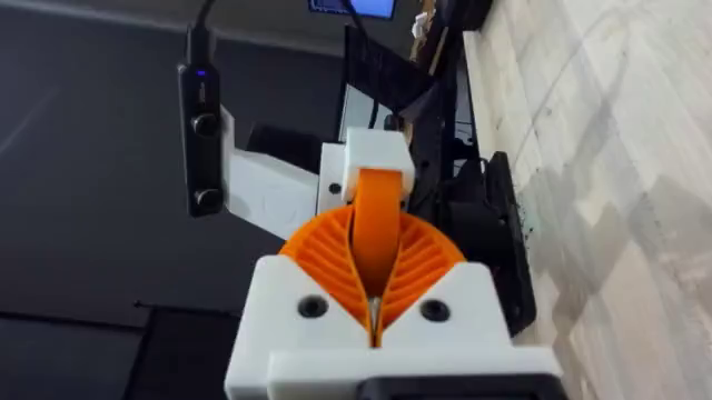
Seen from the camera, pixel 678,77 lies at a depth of 24 cm.
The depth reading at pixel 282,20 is 366 cm.
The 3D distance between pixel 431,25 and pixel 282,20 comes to 246 cm.
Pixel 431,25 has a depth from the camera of 158 cm.
